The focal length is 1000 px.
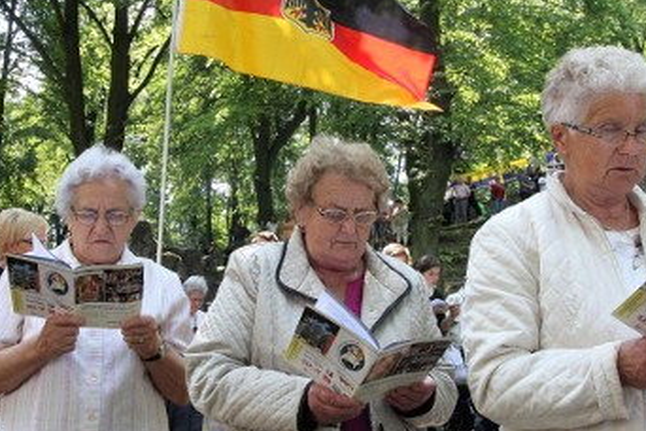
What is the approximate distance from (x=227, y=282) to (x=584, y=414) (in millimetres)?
1203

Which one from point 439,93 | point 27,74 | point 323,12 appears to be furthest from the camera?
point 27,74

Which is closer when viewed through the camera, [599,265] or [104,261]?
[599,265]

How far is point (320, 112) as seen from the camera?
23019mm

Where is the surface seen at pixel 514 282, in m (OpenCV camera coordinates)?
(0.49, 0.17, 2.52)

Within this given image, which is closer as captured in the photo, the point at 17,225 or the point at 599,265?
the point at 599,265

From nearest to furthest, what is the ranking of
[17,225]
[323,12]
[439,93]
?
1. [17,225]
2. [323,12]
3. [439,93]

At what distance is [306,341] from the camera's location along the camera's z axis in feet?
8.49

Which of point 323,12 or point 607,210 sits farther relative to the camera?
point 323,12

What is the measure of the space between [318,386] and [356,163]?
2.45 feet

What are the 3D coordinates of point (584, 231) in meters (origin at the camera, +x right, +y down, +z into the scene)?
(0.69, 0.04, 2.60)

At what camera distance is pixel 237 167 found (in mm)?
34580

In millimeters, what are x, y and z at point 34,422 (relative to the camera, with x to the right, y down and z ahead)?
(-910, 654, 3178)

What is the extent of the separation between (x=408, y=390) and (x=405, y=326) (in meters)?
0.23

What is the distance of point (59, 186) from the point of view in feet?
11.3

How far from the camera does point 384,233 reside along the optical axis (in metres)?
24.0

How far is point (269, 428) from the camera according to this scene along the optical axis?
9.08ft

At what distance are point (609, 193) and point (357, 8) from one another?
5.09 meters

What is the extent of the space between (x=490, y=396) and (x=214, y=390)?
84 cm

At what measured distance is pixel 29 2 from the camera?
23326 mm

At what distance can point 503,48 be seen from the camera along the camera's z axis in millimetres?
20951

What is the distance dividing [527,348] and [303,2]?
5182 millimetres

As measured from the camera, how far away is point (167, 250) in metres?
24.7
